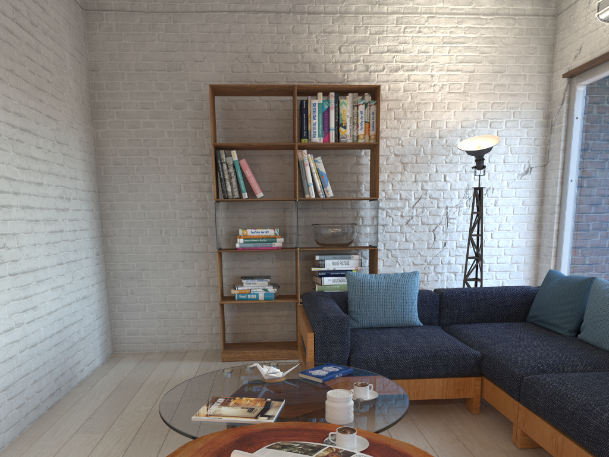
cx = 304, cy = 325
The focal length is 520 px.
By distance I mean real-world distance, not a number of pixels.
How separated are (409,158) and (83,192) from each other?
272cm

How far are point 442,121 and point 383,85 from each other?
596 mm

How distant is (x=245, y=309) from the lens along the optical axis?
15.5 feet

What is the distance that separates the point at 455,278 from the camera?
478cm

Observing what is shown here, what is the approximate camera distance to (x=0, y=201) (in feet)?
9.09

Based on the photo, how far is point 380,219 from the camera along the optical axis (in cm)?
463

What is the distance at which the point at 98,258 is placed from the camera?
171 inches

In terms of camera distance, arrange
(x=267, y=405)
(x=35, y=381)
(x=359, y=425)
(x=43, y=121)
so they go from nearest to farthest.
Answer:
1. (x=359, y=425)
2. (x=267, y=405)
3. (x=35, y=381)
4. (x=43, y=121)

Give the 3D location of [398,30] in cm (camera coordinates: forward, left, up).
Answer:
(433, -78, 246)

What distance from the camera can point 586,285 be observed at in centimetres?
326

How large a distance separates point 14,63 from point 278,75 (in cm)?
207

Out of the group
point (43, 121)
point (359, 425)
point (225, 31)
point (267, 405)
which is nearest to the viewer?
point (359, 425)

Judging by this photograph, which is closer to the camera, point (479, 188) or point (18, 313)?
point (18, 313)

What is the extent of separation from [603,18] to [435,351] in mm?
2665

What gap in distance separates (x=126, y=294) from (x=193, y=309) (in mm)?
597

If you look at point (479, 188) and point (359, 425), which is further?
point (479, 188)

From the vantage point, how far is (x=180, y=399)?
7.36 feet

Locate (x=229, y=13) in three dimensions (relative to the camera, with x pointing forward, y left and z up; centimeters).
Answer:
(422, 61, 253)

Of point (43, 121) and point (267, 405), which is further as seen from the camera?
point (43, 121)

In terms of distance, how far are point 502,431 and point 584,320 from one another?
0.90 metres

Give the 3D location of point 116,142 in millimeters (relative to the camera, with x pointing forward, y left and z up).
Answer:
(4354, 1581, 1533)

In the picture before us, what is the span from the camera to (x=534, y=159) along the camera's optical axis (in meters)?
4.62

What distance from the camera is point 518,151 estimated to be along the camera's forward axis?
459 cm
